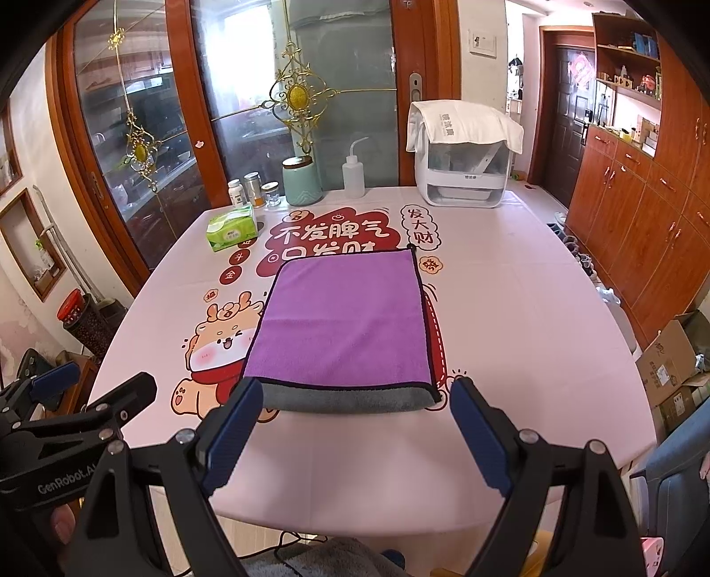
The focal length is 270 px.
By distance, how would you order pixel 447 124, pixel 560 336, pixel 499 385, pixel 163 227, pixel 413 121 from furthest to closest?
pixel 163 227
pixel 413 121
pixel 447 124
pixel 560 336
pixel 499 385

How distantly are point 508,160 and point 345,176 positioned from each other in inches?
18.82

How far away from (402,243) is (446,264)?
0.388 ft

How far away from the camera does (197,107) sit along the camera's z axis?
1.935 ft

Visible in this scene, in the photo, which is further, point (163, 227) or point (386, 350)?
point (163, 227)

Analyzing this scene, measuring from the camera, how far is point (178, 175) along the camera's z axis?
81.8 centimetres

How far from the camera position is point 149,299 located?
1.817ft

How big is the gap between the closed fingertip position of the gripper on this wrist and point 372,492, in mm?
239

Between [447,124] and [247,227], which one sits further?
[247,227]

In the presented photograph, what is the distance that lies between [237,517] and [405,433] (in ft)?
0.84

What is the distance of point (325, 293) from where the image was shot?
0.50 metres

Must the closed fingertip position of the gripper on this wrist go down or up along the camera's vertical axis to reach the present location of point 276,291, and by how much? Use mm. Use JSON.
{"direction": "up", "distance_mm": 64}

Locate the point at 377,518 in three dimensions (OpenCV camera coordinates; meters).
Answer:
(0.026, 0.253, 0.249)

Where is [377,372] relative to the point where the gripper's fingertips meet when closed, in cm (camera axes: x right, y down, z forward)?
(3.0, 6.0, 25.5)

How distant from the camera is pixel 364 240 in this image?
0.62m

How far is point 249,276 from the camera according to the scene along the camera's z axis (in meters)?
0.57

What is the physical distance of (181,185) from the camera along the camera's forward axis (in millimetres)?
853

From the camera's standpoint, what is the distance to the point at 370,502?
264 millimetres

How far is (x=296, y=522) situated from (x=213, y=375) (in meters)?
0.27

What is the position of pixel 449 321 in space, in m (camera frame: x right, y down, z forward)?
(0.157, 0.027, 0.441)

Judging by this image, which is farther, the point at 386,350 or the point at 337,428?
the point at 386,350

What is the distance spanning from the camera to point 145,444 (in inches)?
12.00

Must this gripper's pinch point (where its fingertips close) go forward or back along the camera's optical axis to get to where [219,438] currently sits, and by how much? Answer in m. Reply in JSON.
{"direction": "back", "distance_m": 0.054}

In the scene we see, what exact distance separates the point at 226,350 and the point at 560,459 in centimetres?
47.8

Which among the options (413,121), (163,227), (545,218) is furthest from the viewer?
(545,218)

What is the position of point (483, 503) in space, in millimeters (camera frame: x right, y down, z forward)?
(157, 245, 242)

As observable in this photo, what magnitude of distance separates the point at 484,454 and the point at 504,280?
50.2cm
